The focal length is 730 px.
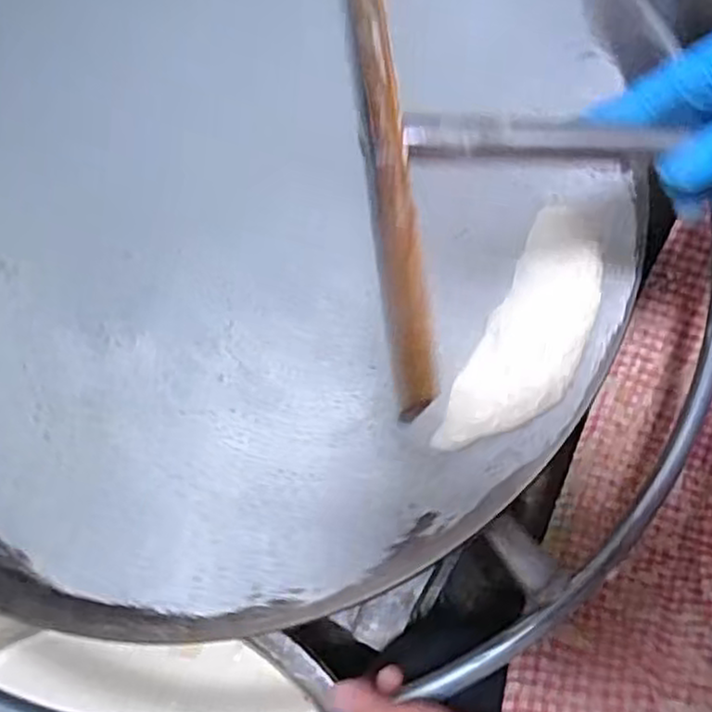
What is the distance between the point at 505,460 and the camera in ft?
1.405

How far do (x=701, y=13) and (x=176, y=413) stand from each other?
62.3 centimetres

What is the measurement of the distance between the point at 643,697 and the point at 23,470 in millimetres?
415

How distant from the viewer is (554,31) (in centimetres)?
57.1

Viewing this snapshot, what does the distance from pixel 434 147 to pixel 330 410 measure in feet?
0.635

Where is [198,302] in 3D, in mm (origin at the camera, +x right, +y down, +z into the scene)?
(-96, -31, 505)

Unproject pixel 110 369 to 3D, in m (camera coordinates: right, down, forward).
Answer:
(-0.151, 0.012, 0.505)

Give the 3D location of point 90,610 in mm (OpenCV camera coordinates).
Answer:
(-149, 152, 449)

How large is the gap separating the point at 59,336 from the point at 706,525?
0.465 meters

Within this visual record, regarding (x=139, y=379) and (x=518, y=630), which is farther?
(x=139, y=379)

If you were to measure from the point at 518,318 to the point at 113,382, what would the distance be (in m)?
0.262

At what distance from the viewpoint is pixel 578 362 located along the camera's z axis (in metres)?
0.432

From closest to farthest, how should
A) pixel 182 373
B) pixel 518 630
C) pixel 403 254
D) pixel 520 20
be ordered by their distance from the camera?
1. pixel 403 254
2. pixel 518 630
3. pixel 182 373
4. pixel 520 20

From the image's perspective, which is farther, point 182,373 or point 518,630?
point 182,373

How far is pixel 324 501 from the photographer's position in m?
0.444

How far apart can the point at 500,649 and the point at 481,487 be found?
10.6 centimetres

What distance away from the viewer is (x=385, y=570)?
419 mm

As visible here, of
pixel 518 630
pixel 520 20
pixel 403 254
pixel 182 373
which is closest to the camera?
pixel 403 254

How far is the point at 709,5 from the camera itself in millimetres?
686

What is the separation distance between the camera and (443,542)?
41.7 centimetres

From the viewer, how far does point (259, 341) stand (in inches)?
19.16

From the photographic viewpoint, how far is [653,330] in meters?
0.574
